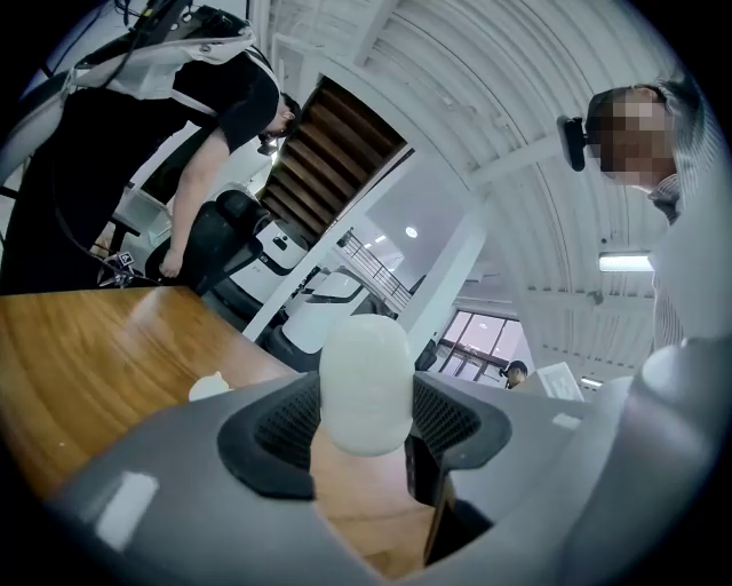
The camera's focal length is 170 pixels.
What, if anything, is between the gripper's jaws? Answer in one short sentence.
The gripper is holding a smooth, white, rounded object that looks like a bar of soap.

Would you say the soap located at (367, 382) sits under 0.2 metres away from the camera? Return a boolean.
True

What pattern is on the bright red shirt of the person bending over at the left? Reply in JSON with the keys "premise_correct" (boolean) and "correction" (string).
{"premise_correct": false, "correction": "The shirt of the person bending over at the left is black, not bright red."}

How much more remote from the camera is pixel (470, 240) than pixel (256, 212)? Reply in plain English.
Seen from the camera, pixel (470, 240) lies further off than pixel (256, 212) by about 0.65 metres.

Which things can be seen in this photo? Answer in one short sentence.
In view are a gripper with dark jaws, a smooth white rounded object, a wooden tabletop, several people, white and black machines, dark wooden slats, windows, a railing and a white ceiling with lights.

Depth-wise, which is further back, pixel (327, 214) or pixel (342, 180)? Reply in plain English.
Depth comparison of pixel (327, 214) and pixel (342, 180): the farther is pixel (327, 214).

